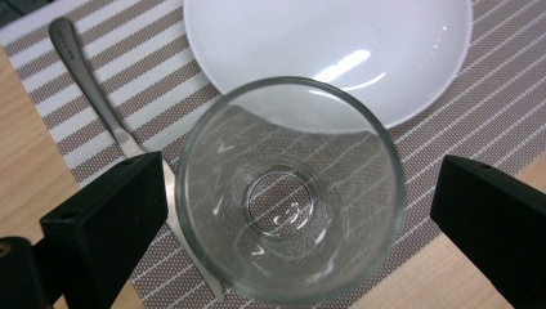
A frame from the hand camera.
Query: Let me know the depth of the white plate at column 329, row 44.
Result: approximately 200 mm
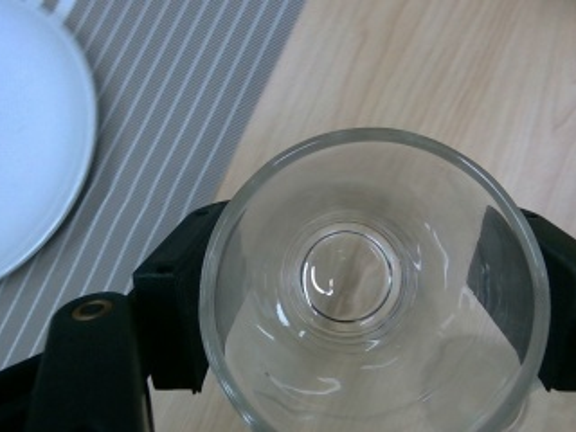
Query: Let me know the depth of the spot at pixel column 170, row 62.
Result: approximately 263 mm
